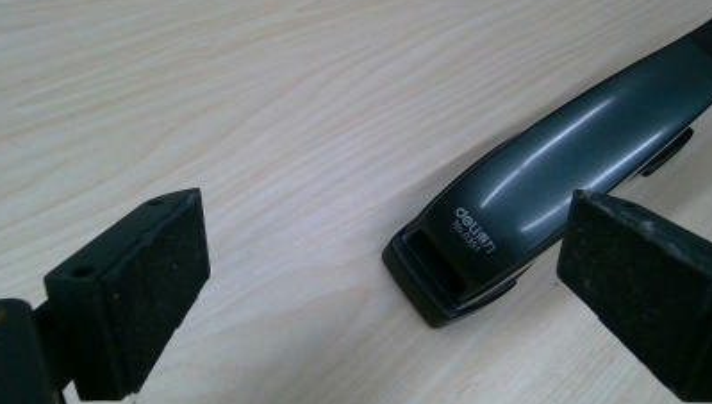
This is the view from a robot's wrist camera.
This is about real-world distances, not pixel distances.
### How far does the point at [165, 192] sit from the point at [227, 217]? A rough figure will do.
3 centimetres.

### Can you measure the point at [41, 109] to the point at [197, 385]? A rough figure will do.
17 centimetres.

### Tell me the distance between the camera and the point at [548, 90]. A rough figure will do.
28 centimetres.

